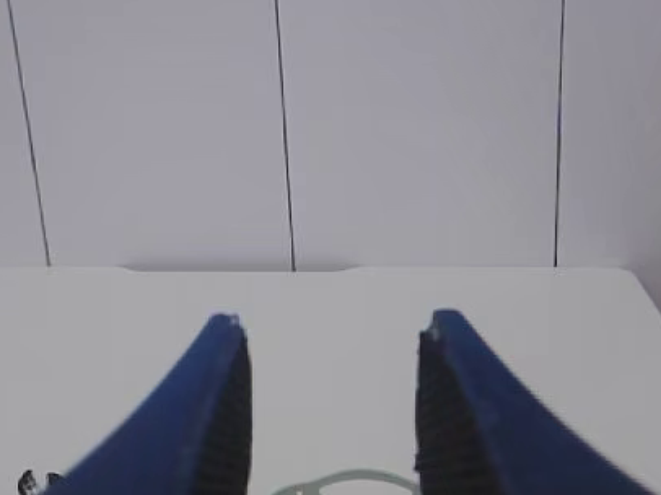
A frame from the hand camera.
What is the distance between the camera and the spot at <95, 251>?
Approximately 131.4 cm.
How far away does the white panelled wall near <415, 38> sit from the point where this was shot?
Approximately 110.6 cm.
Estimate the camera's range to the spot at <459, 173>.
Approximately 118.1 cm.
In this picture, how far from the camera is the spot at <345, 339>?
Approximately 104.0 cm.
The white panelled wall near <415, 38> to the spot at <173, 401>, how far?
Approximately 107.0 cm.
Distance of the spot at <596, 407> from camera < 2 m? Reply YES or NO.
YES.
